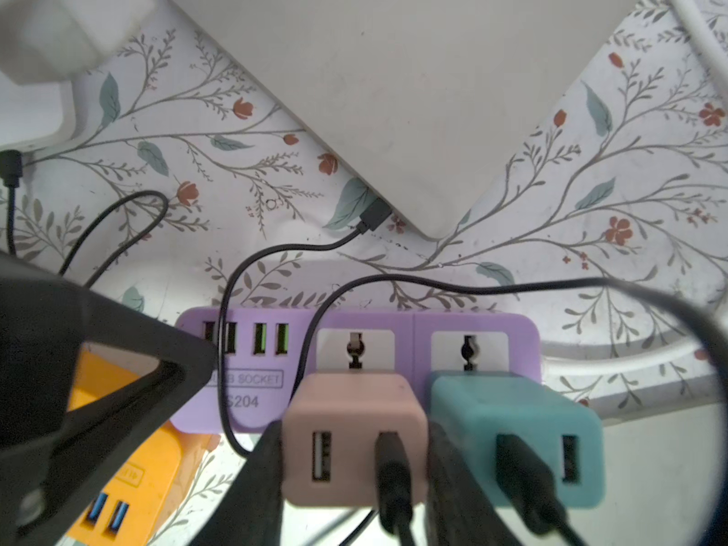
Relative to the camera, the spot at pixel (x=685, y=64) sits at a depth of 18.7 cm.
The pink charger at (x=347, y=406) is at a depth of 8.6 cm.
The spot at pixel (x=528, y=332) lies at roughly 13.9 cm from the camera.
From where the picture was taken, the spot at pixel (x=452, y=274) is about 16.9 cm away.
The camera is separated from the spot at pixel (x=65, y=111) by 14.9 cm.
